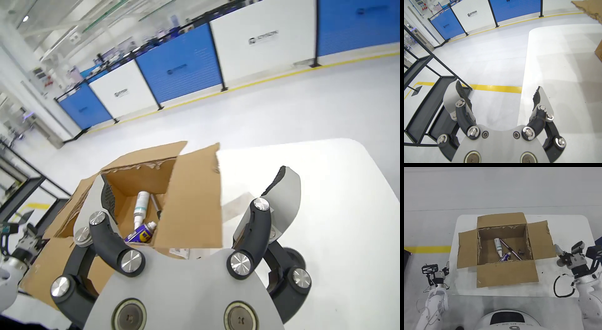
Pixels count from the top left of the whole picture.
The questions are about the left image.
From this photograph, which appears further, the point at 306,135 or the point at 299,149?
the point at 306,135

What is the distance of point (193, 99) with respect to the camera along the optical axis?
9.816 feet

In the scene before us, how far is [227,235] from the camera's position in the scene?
37.4 centimetres

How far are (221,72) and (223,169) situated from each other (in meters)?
2.557

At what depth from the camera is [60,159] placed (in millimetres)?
3272

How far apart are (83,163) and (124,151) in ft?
3.033

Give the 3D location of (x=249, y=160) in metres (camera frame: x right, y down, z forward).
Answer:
(0.205, -0.003, 0.524)

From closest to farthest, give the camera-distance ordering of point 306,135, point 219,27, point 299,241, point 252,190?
point 299,241 < point 252,190 < point 306,135 < point 219,27

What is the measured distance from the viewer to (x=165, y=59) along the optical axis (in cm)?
257.2

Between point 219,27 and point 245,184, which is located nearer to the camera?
point 245,184

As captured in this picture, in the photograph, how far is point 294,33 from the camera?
1.922 metres

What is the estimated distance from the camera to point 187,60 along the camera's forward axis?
8.253 ft

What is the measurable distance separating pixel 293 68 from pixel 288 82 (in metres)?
0.421

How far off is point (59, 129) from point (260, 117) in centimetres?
484.6

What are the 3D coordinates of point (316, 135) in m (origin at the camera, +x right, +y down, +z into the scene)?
(1.126, -0.221, 1.266)

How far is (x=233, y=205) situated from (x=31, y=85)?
5.257m

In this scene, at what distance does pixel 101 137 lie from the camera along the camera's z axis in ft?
10.937

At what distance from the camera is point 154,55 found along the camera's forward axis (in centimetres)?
256.1

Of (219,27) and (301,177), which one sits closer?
(301,177)

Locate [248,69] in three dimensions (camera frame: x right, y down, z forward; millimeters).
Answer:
(946, -1515, 2398)

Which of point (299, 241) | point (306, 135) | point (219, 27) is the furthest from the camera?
point (219, 27)

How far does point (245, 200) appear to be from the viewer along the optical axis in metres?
0.425

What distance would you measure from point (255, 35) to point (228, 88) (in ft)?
2.872
